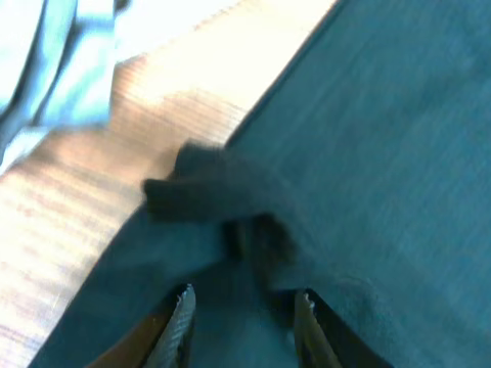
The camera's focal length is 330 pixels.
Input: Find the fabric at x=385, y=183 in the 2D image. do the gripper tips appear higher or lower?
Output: In the 2D image, the gripper tips appear lower than the fabric at x=385, y=183.
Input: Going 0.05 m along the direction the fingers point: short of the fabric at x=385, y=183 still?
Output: yes
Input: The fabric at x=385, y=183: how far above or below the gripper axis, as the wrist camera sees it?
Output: Looks like 0.007 m up.
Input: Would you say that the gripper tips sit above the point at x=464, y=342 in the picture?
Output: Yes.
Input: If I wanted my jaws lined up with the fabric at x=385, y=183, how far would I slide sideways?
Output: 0.064 m to the right, roughly.
